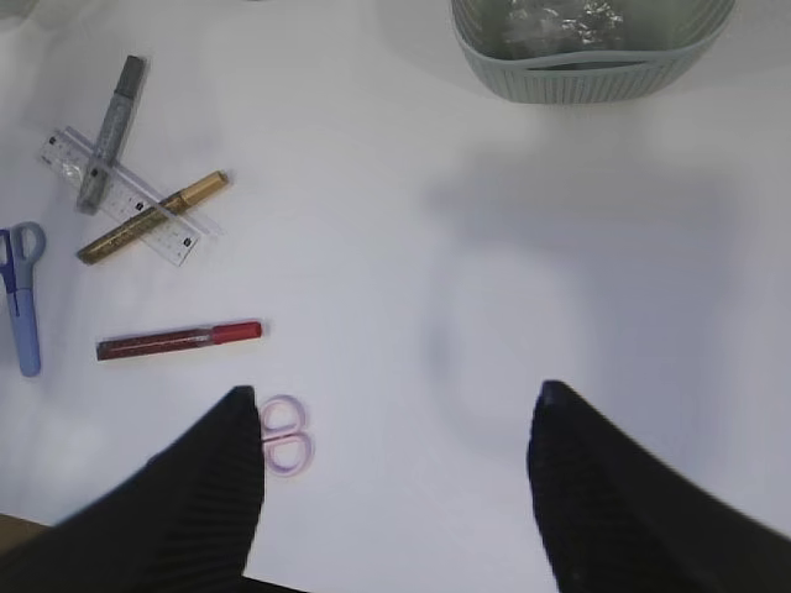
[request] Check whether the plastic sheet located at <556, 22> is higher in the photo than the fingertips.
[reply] yes
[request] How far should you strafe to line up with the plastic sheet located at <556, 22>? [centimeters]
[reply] 11.4 right
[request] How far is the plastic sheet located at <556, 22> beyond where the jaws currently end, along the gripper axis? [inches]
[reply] 12.9
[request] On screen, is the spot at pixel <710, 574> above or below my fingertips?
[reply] below
